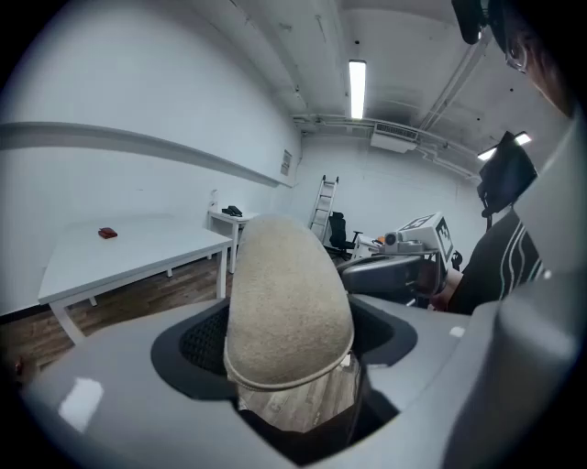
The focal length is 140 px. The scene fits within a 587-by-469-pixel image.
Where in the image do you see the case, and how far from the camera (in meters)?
(289, 298), 0.056 meters

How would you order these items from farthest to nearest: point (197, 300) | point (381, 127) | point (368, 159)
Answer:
point (368, 159), point (381, 127), point (197, 300)

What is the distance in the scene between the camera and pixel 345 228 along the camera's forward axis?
338.3 cm

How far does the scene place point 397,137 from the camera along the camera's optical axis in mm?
2143

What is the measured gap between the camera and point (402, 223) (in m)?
2.90

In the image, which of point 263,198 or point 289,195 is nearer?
point 263,198

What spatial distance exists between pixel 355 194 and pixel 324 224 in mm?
1101

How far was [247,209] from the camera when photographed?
244.9 centimetres

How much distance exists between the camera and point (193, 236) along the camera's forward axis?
0.78 metres

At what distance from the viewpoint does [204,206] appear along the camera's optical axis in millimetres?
1609

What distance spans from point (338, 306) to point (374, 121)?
3.58 metres

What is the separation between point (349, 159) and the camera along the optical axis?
3.15m

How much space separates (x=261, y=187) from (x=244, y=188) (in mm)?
506

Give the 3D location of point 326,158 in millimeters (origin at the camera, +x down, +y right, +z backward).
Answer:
(-2011, 895, -3332)

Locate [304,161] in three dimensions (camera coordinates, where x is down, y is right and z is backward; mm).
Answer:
(-1992, 327, -3540)

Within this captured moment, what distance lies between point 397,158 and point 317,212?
2.53 m

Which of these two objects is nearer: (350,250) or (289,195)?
(350,250)

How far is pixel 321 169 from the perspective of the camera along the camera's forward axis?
3.42 metres
